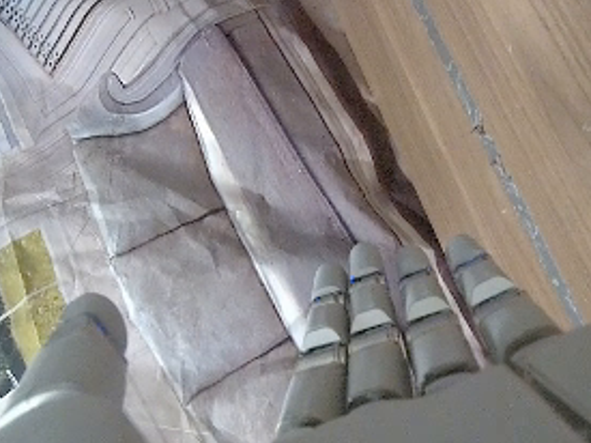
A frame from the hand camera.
### Say the depth of the spot at x=209, y=413. Report lengths in mm. Roughly is fine. Reply in plain English.
Looking through the camera, the spot at x=209, y=413 is about 558 millimetres away.

### What depth would a depth sensor at the camera report for the spot at x=241, y=63, in mm? Roughly is fine. Reply in plain English.
The range from the camera to the spot at x=241, y=63 is 636 millimetres.

### I want the one farther from the camera, the spot at x=559, y=239 or the spot at x=289, y=99. Reply in plain English.
Between the spot at x=559, y=239 and the spot at x=289, y=99, the greater distance from the camera belongs to the spot at x=289, y=99.

### What's the z-distance of the spot at x=261, y=274 from the camera, in mm? Roughly is fine. Reply in plain English.
The spot at x=261, y=274 has a depth from the camera of 566 millimetres.

### How far apart are the spot at x=559, y=239 and the spot at x=241, y=63 in real space, point to point, in mm? Roughly is fine. Reply in plain English.
The 3D distance between the spot at x=559, y=239 and the spot at x=241, y=63 comes to 468 millimetres.

### Depth to the spot at x=282, y=330, please. Report lengths in mm. Roughly is fine. Reply in plain English.
Looking through the camera, the spot at x=282, y=330 is about 573 millimetres away.

### Find out if the spot at x=327, y=108 is farther than 300 millimetres from the camera
yes

### What distance is there between the spot at x=289, y=99 and the spot at x=282, y=330, in mm? Roughly is fine. Reply in plain English.
A straight line from the spot at x=289, y=99 to the spot at x=282, y=330 would be 261 millimetres long.

